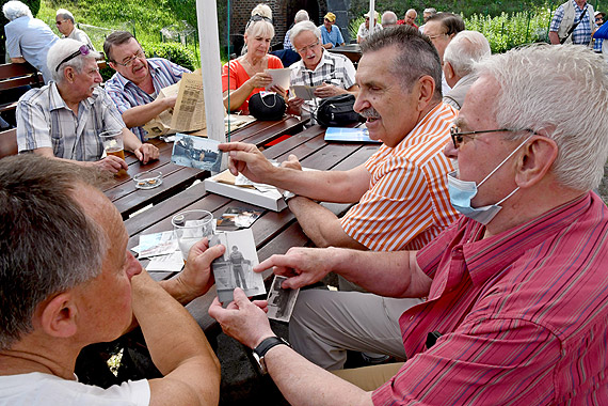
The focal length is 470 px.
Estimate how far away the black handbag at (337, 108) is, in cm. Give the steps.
Edges: (315, 118), (363, 118)
True span ≈ 40.0 cm
Span in the image = 363 - 315 = 48 px
Distance from the camera = focal length × true span / span in the image = 470 × 40.0 / 48 = 391.7 cm
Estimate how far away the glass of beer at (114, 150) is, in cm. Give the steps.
Edges: (113, 130), (119, 175)
True span ≈ 27.7 cm
Span in the image = √((119 - 113)² + (175 - 130)²) = 45 px
Distance from the camera = focal length × true span / span in the image = 470 × 27.7 / 45 = 289.3 cm
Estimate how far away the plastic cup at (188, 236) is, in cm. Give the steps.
Edges: (186, 210), (186, 260)
True span ≈ 20.1 cm
Span in the image = 260 - 210 = 50 px
Distance from the camera = focal length × true span / span in the image = 470 × 20.1 / 50 = 188.9 cm
